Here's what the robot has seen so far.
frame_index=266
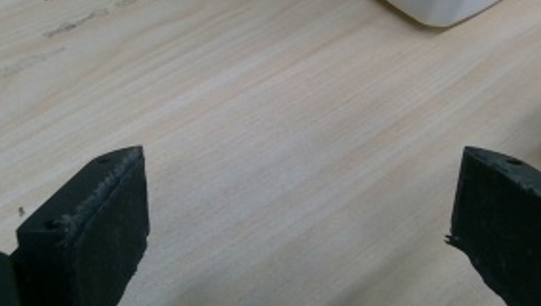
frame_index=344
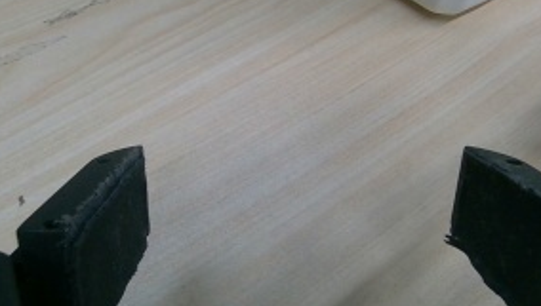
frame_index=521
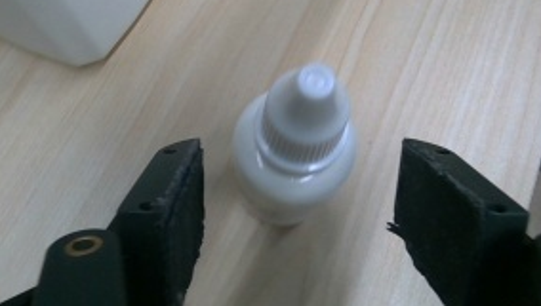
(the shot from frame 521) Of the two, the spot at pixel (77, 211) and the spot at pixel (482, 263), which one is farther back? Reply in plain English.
The spot at pixel (77, 211), I'd say.
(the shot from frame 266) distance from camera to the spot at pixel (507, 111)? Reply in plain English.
It's about 160 millimeters away.
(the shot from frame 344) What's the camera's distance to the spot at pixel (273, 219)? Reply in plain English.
The depth is 130 millimeters.
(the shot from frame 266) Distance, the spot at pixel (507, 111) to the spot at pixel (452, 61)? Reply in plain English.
I'd say 30 millimeters.
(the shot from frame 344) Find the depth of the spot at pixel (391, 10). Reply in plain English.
It's roughly 178 millimeters from the lens.
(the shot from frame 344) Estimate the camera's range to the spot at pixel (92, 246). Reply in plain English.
I'd estimate 68 millimeters.
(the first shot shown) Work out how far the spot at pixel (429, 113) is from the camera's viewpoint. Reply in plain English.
Depth: 158 millimeters.
